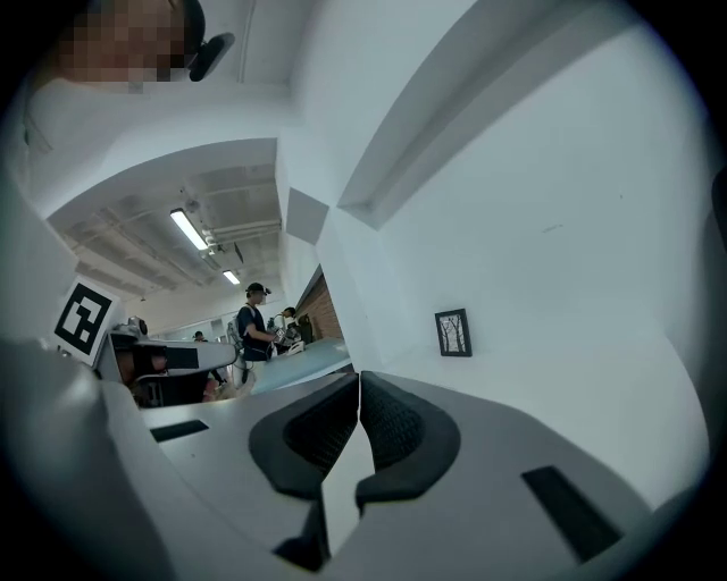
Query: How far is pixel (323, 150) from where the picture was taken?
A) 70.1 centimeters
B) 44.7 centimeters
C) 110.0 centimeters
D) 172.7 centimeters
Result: A
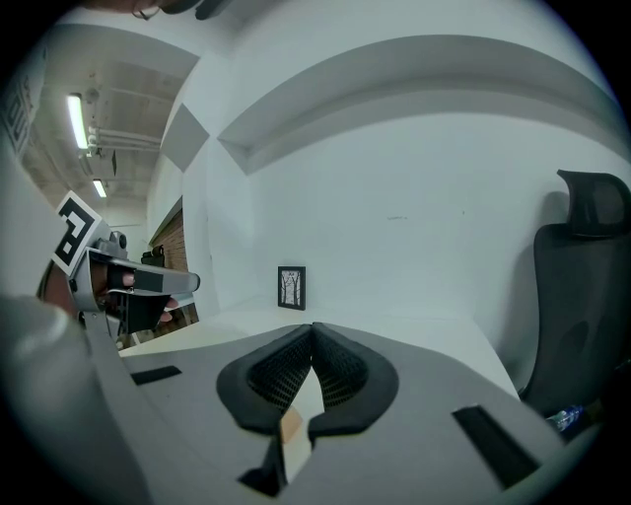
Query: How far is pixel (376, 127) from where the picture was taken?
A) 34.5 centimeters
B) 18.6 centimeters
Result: A
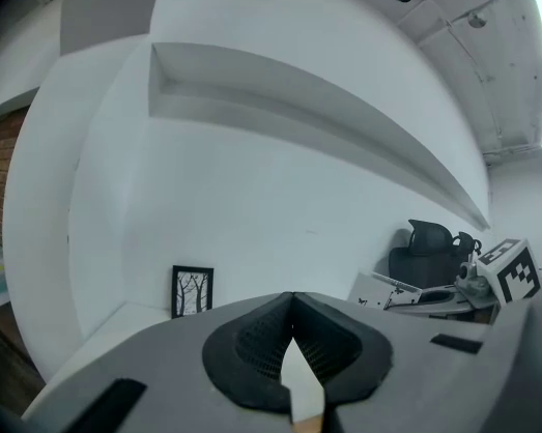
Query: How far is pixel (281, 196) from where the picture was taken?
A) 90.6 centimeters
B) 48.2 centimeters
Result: B
